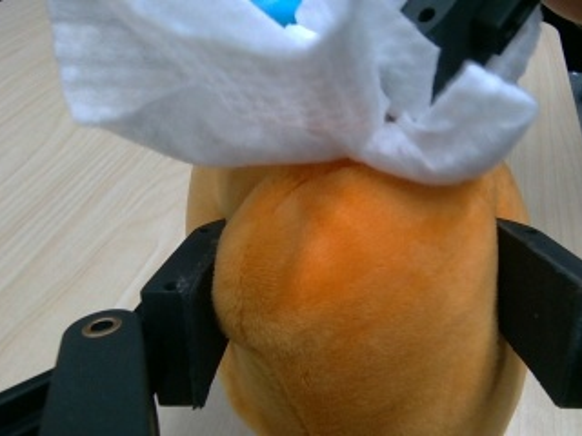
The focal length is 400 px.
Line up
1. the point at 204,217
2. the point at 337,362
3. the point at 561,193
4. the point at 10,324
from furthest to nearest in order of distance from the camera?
1. the point at 561,193
2. the point at 10,324
3. the point at 204,217
4. the point at 337,362

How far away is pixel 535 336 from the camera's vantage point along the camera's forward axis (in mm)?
71

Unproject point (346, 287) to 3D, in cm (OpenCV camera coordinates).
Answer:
(0.9, 1.2, 6.6)

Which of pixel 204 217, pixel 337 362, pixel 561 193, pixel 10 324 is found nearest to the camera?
pixel 337 362

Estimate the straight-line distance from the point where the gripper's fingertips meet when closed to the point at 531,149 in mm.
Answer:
192

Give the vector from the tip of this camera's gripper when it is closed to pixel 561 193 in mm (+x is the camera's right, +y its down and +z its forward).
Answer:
(136, -22, 102)

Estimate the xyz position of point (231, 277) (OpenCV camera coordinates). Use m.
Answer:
(-0.010, 0.011, 0.072)

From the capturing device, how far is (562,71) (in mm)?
296

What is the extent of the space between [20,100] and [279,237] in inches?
13.49

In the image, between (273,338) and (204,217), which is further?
(204,217)

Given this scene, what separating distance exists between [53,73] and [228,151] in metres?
0.36

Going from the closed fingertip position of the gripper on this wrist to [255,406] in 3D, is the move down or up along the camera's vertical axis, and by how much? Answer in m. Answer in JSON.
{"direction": "down", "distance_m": 0.031}

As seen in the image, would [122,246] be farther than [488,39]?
Yes

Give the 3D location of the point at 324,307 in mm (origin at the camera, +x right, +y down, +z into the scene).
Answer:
(6, 15, 65)

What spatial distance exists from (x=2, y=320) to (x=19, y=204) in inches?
3.19

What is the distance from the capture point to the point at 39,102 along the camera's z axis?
1.059 feet

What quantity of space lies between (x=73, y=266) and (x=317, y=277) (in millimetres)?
188

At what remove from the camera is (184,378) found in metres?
0.07

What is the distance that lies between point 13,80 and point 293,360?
1.278ft

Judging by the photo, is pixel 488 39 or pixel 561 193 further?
pixel 561 193

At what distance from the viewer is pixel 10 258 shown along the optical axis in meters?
0.22

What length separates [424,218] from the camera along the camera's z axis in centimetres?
6.9

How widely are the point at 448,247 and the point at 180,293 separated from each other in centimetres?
4.7

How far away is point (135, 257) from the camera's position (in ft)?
0.70

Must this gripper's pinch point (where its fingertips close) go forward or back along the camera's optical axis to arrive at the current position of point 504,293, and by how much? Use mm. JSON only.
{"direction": "back", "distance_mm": 31}

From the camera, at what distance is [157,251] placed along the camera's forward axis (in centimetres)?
21.4

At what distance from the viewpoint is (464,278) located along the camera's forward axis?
71mm
